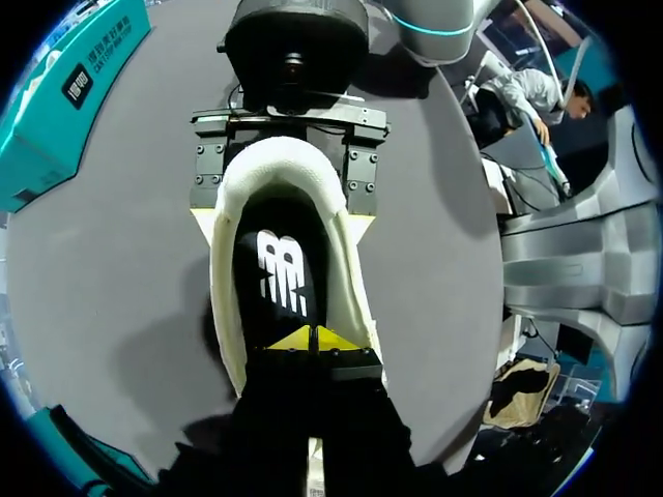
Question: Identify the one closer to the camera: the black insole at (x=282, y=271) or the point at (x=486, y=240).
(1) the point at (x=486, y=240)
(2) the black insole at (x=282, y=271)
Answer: 2

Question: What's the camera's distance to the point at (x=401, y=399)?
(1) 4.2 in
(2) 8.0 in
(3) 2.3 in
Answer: 2

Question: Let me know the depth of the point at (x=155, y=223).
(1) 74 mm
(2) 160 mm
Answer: 2

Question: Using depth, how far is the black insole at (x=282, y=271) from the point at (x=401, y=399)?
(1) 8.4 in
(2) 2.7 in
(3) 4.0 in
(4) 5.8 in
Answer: 1

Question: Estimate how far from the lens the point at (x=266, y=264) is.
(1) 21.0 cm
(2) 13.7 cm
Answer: 2

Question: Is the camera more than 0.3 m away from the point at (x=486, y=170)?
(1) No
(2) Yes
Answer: 2

